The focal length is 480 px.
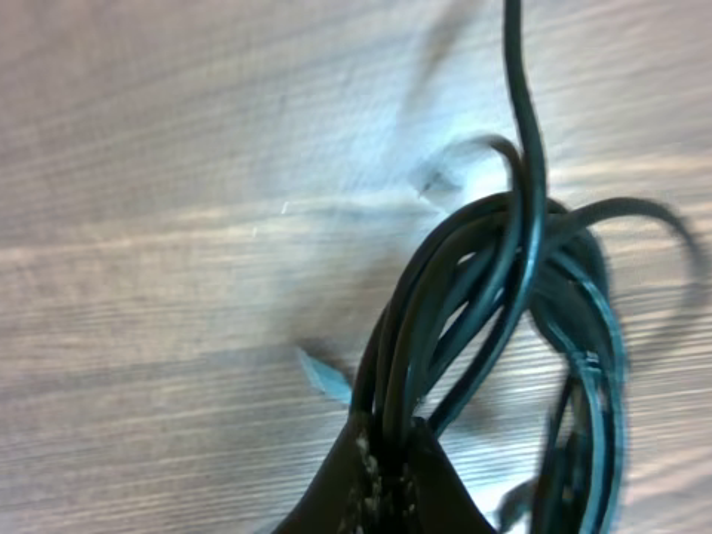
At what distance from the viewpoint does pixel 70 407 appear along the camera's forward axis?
258mm

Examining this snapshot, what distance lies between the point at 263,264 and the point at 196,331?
48mm

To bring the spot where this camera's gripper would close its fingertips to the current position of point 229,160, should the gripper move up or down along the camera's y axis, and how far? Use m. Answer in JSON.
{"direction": "up", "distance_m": 0.088}

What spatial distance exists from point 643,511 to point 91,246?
1.064ft

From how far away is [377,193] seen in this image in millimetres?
250

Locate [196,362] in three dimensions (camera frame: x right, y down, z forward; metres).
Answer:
(-0.081, 0.049, 0.255)

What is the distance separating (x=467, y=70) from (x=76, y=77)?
0.651 ft

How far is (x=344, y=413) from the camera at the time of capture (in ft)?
0.830

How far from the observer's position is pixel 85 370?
0.257 m

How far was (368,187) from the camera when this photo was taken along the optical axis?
25.0 cm

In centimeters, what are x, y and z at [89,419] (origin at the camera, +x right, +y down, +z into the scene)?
(-13.6, 7.8, 25.8)

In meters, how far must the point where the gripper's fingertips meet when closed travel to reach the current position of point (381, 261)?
0.160

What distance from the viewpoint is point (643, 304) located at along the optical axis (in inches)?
9.69

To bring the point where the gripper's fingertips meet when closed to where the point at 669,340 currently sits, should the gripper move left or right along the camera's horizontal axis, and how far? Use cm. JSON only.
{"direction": "right", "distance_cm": 16.3}

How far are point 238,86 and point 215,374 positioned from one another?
148 mm

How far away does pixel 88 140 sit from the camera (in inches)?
10.00

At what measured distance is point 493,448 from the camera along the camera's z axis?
251 mm

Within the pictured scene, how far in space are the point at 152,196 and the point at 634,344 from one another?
0.264 meters

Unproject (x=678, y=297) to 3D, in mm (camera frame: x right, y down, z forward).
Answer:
(175, 16, 245)

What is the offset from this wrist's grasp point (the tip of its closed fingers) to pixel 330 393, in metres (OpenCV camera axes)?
(-0.020, 0.032, 0.158)

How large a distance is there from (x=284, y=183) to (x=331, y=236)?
3.6 cm

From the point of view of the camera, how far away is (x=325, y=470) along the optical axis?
7.0 cm
